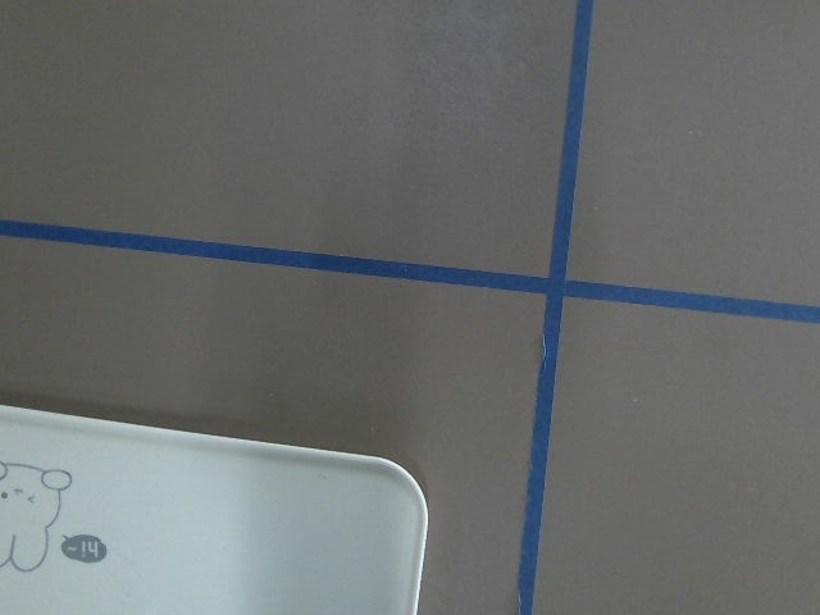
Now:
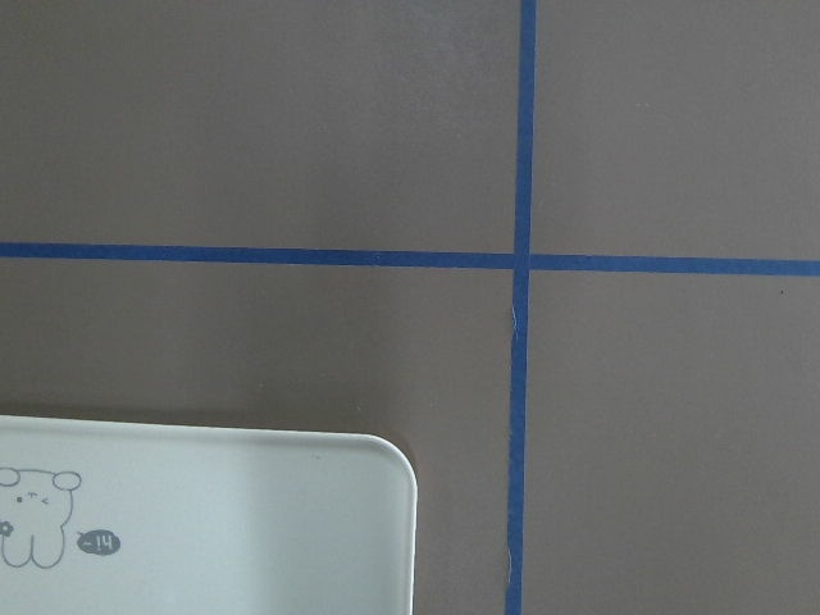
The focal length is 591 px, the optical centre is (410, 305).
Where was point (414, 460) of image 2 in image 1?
[426, 488]
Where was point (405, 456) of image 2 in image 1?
[417, 483]
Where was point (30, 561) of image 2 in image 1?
[8, 563]
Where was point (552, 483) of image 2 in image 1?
[571, 525]
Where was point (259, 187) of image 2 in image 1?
[286, 186]
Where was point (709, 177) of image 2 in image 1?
[760, 214]
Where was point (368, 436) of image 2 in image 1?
[379, 458]
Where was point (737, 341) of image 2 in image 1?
[778, 390]
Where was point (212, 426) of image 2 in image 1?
[214, 434]
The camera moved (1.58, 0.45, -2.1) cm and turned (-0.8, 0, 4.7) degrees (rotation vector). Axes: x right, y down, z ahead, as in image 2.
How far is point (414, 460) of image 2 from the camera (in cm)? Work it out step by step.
In image 1: (426, 488)
Lens distortion: small
Corrected for the turn = (426, 488) rotated by (0.8, 0, -4.7) degrees = (440, 477)
Disparity in x = 440 - 414 = 26 px
Pixels from centre = 440 - 410 = 30 px
Depth = (focal length * move right - pixels from centre * move ahead) / disparity = (591 * 1.58 - 30 * (-2.1)) / 26 = (933.78 - (-63)) / 26 = 996.78 / 26 = 38.3 cm
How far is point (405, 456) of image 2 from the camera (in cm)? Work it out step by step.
In image 1: (417, 483)
Lens distortion: small
Corrected for the turn = (417, 483) rotated by (0.8, 0, -4.7) degrees = (431, 473)
Disparity in x = 431 - 405 = 26 px
Pixels from centre = 431 - 410 = 21 px
Depth = (focal length * move right - pixels from centre * move ahead) / disparity = (591 * 1.58 - 21 * (-2.1)) / 26 = (933.78 - (-44.1)) / 26 = 977.88 / 26 = 37.6 cm
